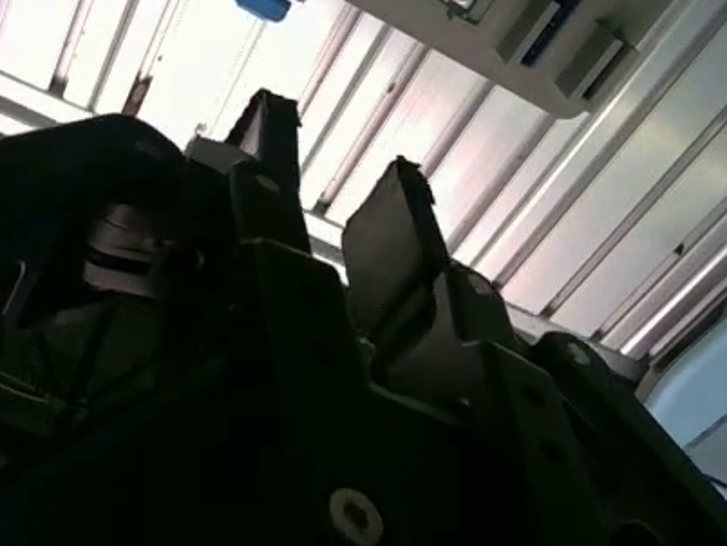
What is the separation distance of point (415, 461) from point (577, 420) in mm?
39

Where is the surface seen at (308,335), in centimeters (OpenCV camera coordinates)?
(-0.7, 0.7, 8.4)

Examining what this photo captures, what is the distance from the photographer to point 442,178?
1.334 ft

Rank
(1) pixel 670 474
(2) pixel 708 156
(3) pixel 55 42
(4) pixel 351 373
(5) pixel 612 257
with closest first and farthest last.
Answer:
1. (4) pixel 351 373
2. (1) pixel 670 474
3. (3) pixel 55 42
4. (2) pixel 708 156
5. (5) pixel 612 257

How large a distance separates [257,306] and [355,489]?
0.083ft

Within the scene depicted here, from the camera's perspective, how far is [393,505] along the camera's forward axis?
0.070 meters

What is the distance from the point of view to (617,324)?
47.5 cm

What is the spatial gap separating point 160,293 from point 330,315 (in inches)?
1.18

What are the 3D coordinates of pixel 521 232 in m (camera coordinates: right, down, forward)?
(0.091, -0.024, 0.430)

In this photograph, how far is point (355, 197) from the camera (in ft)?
1.356

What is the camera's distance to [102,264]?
102 mm

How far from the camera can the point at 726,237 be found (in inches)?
17.22

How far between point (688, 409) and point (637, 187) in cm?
14.4

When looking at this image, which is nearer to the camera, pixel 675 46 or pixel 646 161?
pixel 675 46

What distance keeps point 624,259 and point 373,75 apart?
192mm

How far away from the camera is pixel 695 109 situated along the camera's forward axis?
1.273 ft

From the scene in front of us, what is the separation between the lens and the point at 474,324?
0.115m

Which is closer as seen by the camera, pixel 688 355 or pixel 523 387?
pixel 523 387

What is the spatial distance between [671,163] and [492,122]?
0.103 metres

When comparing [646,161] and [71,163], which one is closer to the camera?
[71,163]

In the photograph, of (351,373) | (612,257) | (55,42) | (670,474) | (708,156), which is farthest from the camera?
(612,257)

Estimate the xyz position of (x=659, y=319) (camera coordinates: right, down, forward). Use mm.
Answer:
(183, 28, 473)

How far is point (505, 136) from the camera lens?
0.393m
